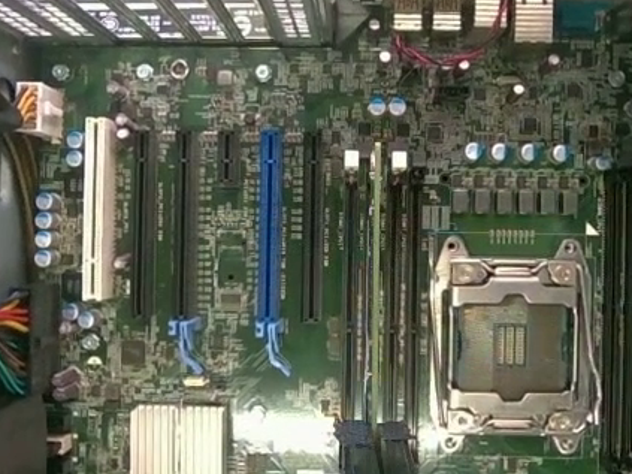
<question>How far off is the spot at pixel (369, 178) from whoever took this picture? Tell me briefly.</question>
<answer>Around 281 millimeters.</answer>
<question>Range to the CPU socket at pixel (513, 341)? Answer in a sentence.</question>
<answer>That's 277 millimeters.</answer>
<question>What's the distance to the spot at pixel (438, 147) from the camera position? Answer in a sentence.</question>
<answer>It's about 281 millimeters away.</answer>
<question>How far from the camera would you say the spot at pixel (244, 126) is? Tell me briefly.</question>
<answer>About 287 millimeters.</answer>
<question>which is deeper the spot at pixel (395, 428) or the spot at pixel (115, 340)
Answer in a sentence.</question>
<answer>The spot at pixel (115, 340) is the farther one.</answer>
